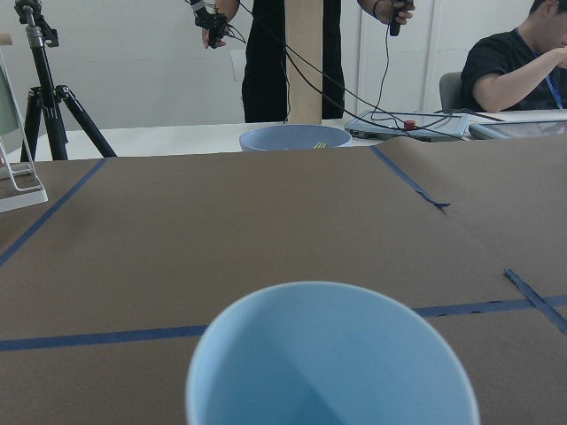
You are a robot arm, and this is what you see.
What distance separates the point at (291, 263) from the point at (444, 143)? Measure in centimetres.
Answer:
41.5 cm
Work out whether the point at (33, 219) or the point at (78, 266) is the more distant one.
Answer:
The point at (33, 219)
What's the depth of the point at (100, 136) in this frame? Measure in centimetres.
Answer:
80.9 cm
